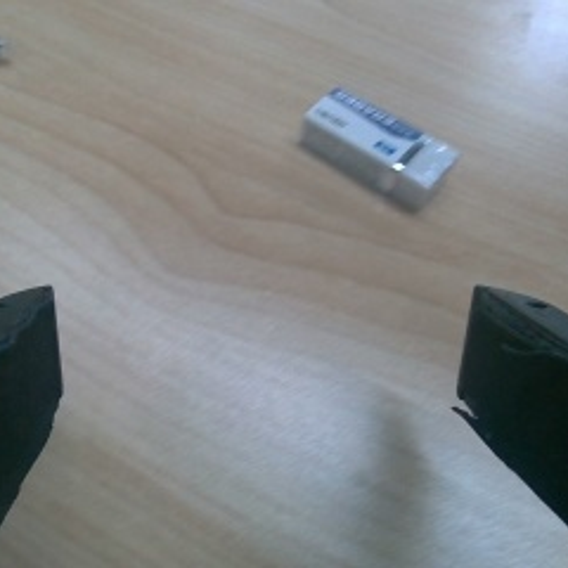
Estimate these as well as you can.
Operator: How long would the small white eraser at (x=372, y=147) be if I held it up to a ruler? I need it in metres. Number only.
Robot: 0.043
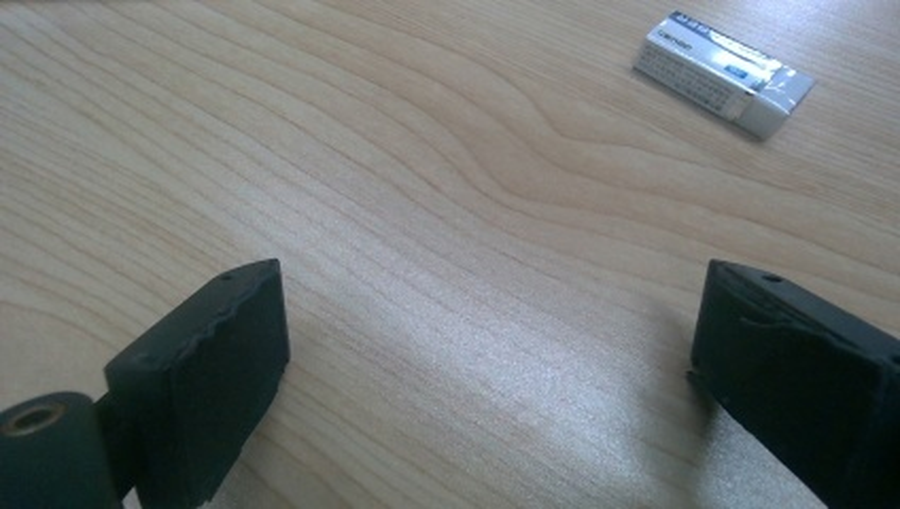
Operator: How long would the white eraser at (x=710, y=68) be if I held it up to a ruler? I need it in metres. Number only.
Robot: 0.042
